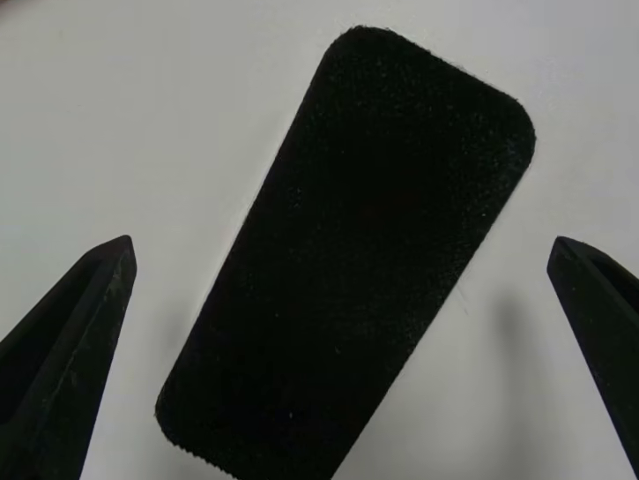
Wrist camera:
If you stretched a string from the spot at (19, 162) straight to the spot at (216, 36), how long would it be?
Straight line: 8.2 cm.

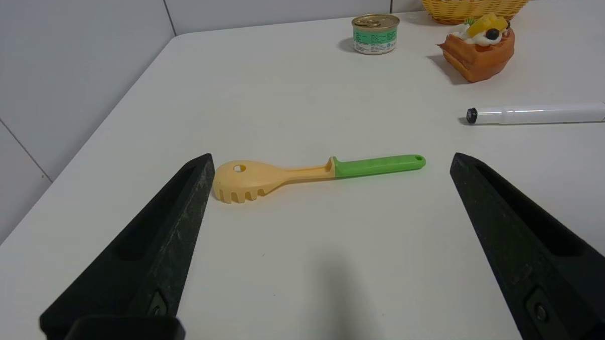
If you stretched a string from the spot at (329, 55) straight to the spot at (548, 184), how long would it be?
Straight line: 32.3 cm.

